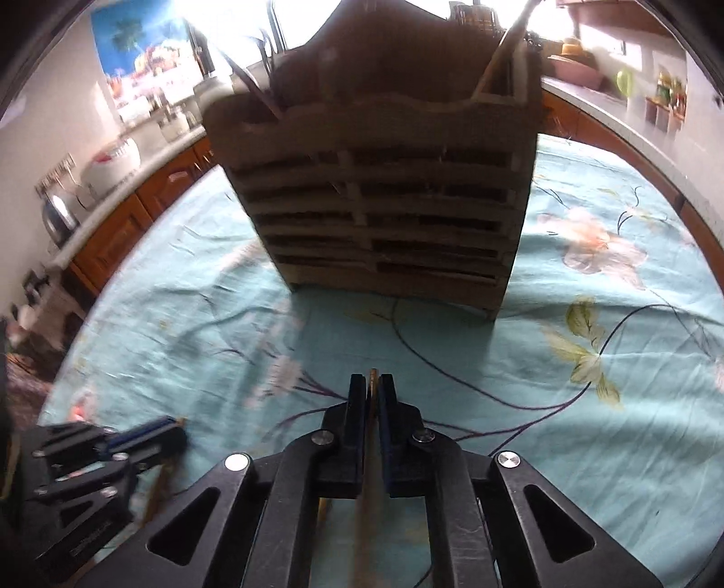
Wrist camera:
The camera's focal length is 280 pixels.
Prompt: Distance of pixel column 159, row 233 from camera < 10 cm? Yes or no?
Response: no

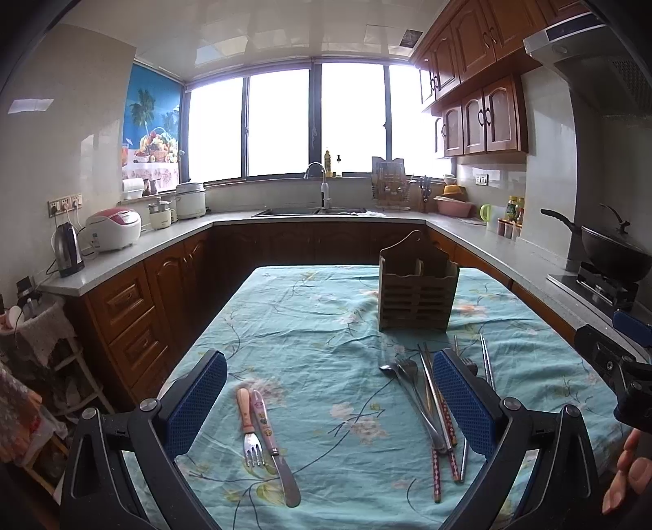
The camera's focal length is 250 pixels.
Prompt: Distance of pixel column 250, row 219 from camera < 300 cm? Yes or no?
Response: yes

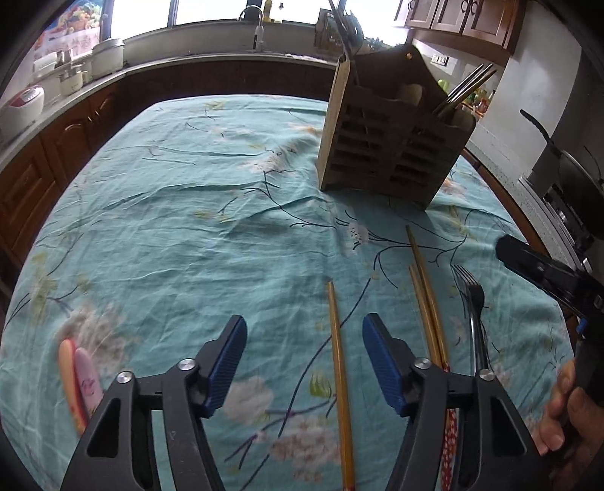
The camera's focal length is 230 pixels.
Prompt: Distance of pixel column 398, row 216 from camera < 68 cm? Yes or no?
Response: yes

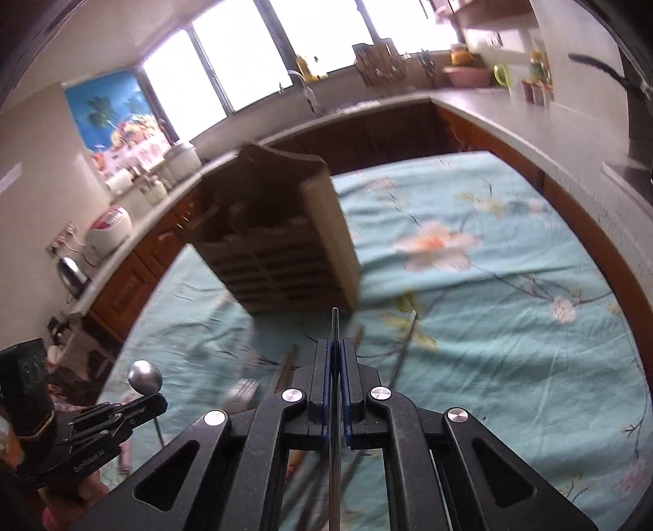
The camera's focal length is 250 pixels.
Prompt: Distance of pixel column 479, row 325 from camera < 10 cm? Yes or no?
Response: no

